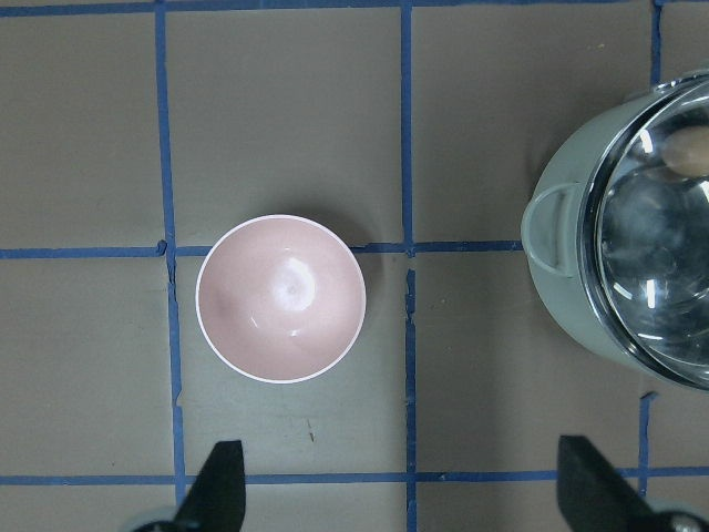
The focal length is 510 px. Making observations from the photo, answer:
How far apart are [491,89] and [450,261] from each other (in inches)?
6.82

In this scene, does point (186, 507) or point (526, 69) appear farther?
point (526, 69)

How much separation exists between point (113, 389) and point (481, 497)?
0.40m

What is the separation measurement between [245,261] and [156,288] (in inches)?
4.04

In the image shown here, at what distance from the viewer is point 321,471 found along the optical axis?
20.93 inches

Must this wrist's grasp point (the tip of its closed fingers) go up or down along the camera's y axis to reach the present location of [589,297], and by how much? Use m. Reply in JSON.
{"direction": "up", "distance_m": 0.034}

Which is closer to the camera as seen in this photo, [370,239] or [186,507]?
[186,507]

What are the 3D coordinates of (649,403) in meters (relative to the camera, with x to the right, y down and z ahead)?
(0.297, 0.142, 0.523)

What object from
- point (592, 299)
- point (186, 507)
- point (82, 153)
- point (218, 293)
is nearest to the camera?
point (186, 507)

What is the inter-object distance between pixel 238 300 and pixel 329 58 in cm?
25.4

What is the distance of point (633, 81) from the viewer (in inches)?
19.71

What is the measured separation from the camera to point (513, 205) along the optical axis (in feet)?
1.68

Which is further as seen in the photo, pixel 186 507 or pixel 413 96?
pixel 413 96

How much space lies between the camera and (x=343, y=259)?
472 mm

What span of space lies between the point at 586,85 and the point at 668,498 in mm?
431

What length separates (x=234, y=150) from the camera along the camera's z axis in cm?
51.0

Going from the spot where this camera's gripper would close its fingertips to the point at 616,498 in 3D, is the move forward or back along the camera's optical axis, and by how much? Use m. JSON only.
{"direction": "back", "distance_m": 0.047}

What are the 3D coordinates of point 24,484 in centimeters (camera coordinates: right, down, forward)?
(-35.2, 23.2, 53.6)

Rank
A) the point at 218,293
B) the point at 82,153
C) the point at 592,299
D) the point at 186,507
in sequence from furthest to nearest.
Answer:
the point at 82,153 > the point at 218,293 > the point at 592,299 > the point at 186,507

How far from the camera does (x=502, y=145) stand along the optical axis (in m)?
0.51

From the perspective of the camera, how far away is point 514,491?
20.89 inches

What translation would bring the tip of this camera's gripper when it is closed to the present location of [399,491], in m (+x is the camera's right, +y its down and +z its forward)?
(0.030, 0.177, 0.372)

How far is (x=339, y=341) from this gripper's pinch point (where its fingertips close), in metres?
0.32

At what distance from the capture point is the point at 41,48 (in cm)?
50.3

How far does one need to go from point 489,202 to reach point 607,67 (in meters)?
0.17

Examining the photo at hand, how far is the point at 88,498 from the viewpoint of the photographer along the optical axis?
537 millimetres

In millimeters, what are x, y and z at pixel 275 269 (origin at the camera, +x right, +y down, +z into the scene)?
(-83, 5, 508)
